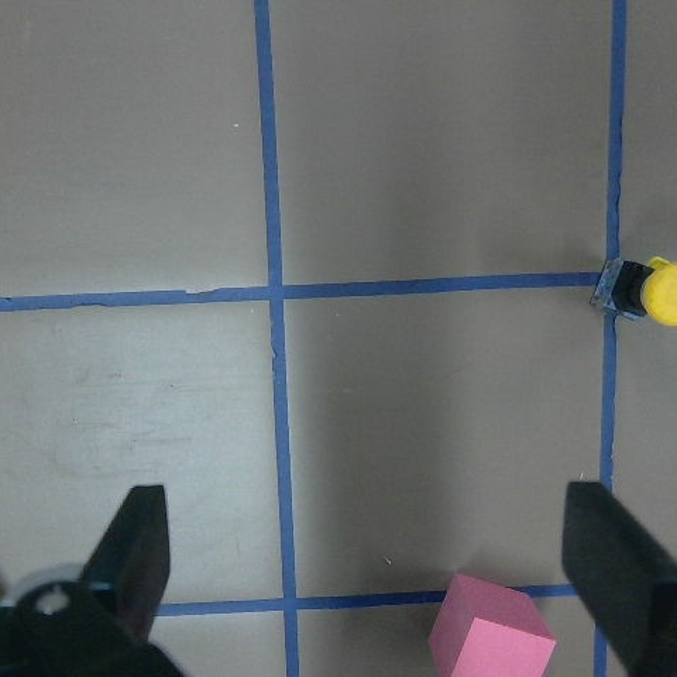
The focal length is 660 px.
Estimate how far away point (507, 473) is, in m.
0.486
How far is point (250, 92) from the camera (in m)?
0.442
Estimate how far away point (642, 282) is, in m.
0.407
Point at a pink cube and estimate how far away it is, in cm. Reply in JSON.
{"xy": [490, 633], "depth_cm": 44.4}
